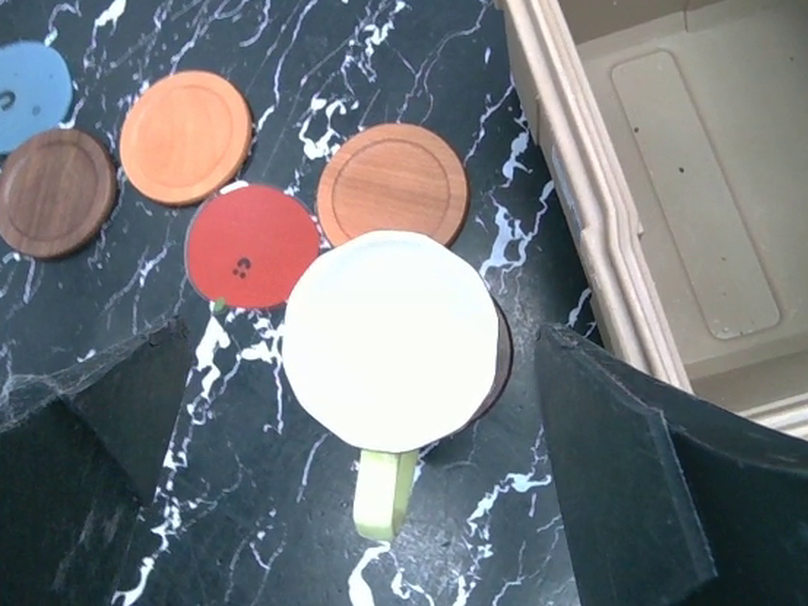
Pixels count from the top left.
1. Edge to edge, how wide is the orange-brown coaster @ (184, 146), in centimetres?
8.9 cm
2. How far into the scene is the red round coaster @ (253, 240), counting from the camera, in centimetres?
38.4 cm
